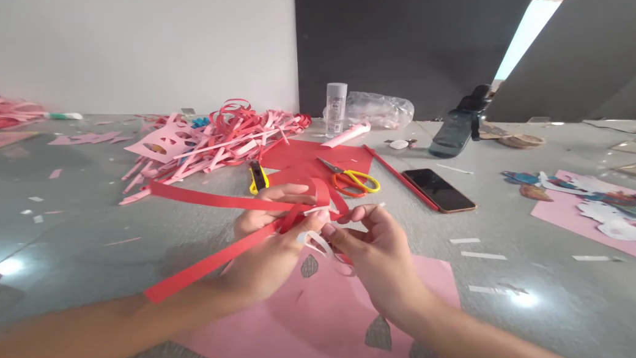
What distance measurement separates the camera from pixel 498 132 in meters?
0.71

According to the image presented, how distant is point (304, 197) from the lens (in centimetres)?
21.5

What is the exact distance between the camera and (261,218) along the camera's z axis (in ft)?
0.65

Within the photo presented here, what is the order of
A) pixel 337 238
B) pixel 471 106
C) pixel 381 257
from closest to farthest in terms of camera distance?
pixel 381 257
pixel 337 238
pixel 471 106

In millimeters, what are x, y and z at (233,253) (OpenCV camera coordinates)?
(-71, 83, 162)

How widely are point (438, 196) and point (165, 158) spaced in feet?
2.62

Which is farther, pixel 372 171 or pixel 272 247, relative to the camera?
pixel 372 171

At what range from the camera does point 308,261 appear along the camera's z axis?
10.69 inches

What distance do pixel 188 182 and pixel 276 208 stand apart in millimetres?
366

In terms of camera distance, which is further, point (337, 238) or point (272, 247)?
point (337, 238)

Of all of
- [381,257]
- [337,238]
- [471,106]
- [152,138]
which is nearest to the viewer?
[381,257]

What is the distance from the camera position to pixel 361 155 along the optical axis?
1.791ft

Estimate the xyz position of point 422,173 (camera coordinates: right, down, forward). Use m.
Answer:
(0.372, -0.023, 0.670)

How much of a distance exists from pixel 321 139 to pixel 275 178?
30.0 cm

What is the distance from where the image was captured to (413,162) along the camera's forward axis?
0.52 meters

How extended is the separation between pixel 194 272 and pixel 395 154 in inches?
21.80

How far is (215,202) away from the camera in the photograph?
0.605ft

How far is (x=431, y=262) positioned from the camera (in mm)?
265

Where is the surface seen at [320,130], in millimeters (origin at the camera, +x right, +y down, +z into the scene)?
(10, -237, 722)

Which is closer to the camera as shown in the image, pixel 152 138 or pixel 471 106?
pixel 471 106

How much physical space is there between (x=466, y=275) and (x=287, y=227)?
265 mm

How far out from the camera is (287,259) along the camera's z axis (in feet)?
0.59

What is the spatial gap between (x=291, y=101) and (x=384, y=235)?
0.84 meters
